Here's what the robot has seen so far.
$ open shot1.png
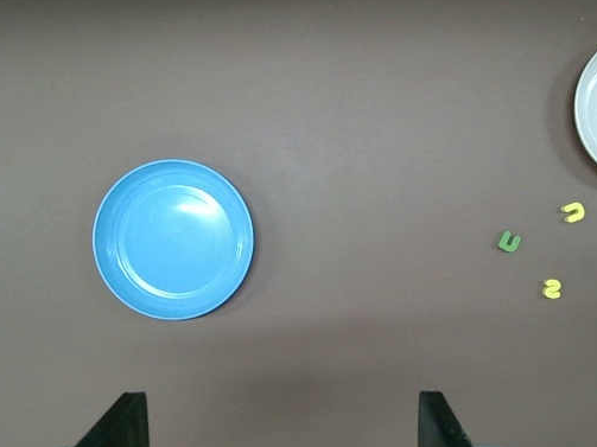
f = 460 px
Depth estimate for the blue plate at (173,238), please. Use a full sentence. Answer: From where the picture was taken, the blue plate at (173,238) is about 58.5 centimeters away.
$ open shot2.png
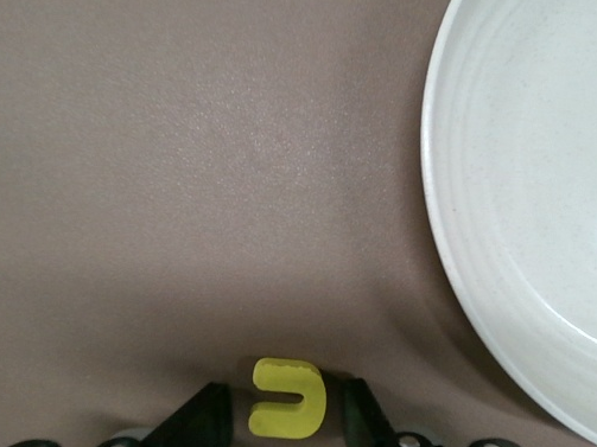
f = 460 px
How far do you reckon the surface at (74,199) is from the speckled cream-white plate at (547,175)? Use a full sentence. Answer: Going straight from the surface at (74,199) to the speckled cream-white plate at (547,175) covers 15.7 centimeters.
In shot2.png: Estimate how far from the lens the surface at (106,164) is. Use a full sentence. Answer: From where the picture was taken, the surface at (106,164) is about 15.3 centimeters away.
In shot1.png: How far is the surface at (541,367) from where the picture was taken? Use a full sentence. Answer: Seen from the camera, the surface at (541,367) lies at a depth of 58.2 centimeters.
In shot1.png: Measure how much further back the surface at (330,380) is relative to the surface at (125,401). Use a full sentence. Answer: The difference in camera distance, the surface at (330,380) minus the surface at (125,401), is 44.7 centimeters.
